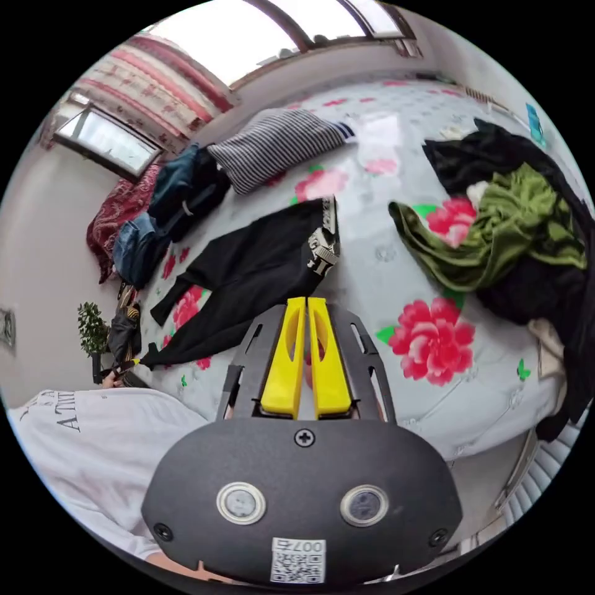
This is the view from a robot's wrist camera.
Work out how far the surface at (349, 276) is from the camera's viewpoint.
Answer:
Maybe 0.29 m.
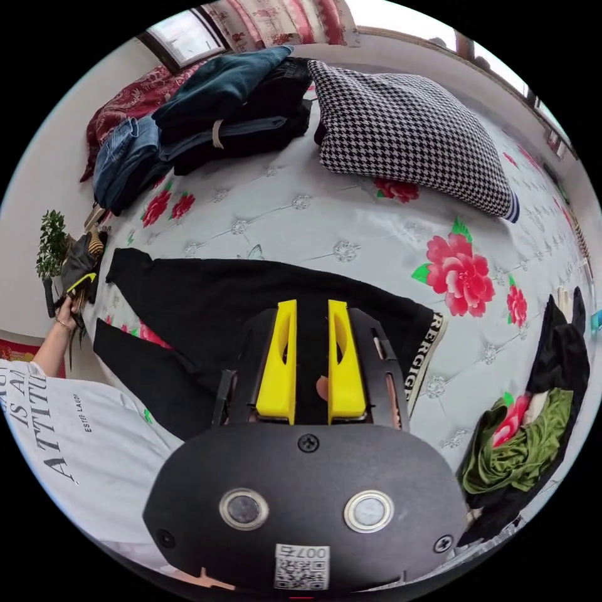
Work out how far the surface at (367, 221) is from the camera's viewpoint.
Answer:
Maybe 0.25 m.
